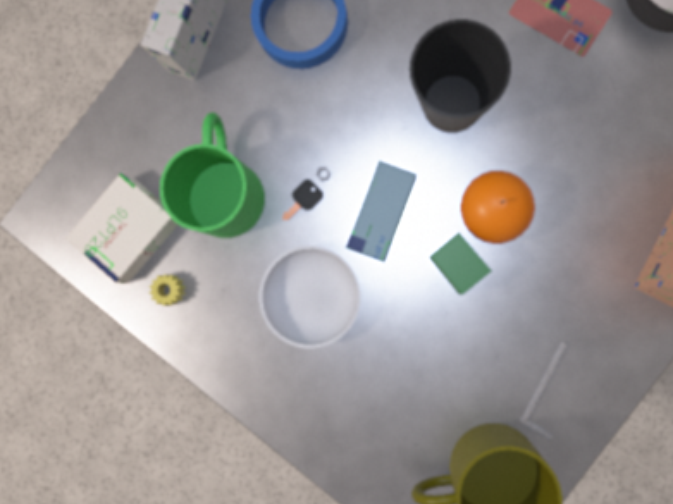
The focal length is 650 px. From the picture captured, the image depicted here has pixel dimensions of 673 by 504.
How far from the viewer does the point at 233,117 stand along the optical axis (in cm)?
65.7

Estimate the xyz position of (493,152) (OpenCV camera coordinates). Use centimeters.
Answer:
(15.3, -9.7, 62.5)

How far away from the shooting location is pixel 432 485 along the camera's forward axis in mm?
583

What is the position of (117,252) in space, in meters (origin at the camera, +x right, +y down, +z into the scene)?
(-0.208, 0.000, 0.632)

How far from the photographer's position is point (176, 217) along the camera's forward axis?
0.582m

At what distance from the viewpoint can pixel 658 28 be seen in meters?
0.610

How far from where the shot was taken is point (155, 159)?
0.664 m

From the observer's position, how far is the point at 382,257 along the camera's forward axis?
604 millimetres

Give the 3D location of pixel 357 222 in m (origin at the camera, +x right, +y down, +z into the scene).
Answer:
(0.020, -0.027, 0.608)

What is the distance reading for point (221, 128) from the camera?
62.5 centimetres

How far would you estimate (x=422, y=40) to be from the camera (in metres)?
0.538

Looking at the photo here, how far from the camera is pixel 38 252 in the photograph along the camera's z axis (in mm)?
672

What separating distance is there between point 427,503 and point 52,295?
106.3 centimetres

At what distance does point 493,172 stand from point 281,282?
226mm
